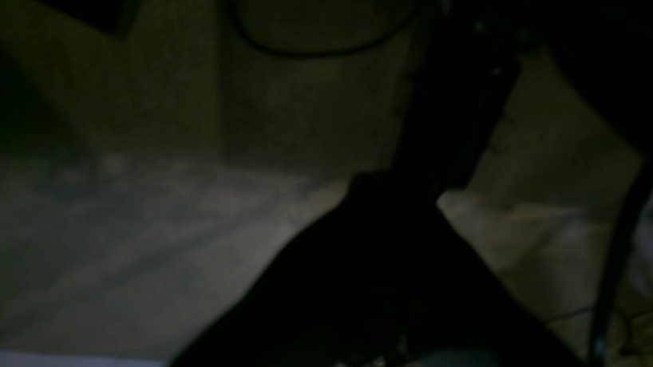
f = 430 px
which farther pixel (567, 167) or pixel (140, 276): pixel (140, 276)
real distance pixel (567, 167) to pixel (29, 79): 84.0 centimeters
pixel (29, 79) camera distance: 68.8 centimeters
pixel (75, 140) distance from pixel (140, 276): 33.9 centimeters
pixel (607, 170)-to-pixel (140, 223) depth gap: 14.9 centimeters
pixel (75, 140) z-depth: 74.8 centimeters
